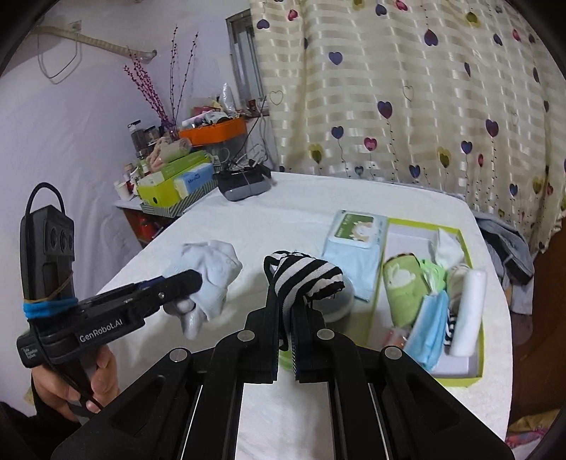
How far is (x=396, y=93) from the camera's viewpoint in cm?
50.1

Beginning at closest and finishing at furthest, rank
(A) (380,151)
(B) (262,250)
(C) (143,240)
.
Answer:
(B) (262,250) → (A) (380,151) → (C) (143,240)

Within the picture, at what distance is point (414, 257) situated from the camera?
0.27 metres

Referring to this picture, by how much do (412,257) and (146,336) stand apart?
16.61 inches

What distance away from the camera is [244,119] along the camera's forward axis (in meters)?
0.86

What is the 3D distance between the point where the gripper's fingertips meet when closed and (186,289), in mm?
86

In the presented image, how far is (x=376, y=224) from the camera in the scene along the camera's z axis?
313mm

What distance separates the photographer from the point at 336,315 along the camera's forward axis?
0.702ft

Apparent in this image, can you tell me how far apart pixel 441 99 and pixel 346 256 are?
0.66 metres

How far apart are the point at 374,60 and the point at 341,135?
0.31 metres

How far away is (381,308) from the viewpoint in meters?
0.26

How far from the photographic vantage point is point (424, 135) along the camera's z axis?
548 millimetres

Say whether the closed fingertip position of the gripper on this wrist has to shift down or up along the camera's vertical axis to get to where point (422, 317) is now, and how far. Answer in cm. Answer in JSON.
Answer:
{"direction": "down", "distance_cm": 4.8}

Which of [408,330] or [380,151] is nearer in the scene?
[408,330]

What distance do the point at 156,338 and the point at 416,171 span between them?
81.9 cm

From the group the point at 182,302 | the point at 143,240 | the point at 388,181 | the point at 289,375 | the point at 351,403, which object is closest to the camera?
the point at 351,403

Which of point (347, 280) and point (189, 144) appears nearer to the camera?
point (347, 280)

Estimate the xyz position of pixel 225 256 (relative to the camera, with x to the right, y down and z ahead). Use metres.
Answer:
(-0.050, 0.017, 0.192)

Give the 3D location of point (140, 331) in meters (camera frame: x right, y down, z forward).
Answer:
(-0.233, 0.155, 0.281)

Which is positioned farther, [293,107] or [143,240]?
[143,240]

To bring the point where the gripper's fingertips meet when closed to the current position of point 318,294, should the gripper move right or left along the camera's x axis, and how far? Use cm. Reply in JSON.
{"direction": "right", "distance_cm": 1.9}

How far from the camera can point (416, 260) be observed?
0.874ft

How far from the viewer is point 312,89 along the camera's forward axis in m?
0.61

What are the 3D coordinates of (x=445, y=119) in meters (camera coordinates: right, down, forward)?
(0.537, -0.385, 0.480)

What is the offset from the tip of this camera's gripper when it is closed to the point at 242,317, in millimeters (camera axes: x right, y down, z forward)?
(-56, 77, 161)

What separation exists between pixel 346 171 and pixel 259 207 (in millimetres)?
389

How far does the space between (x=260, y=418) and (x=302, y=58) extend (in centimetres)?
86.6
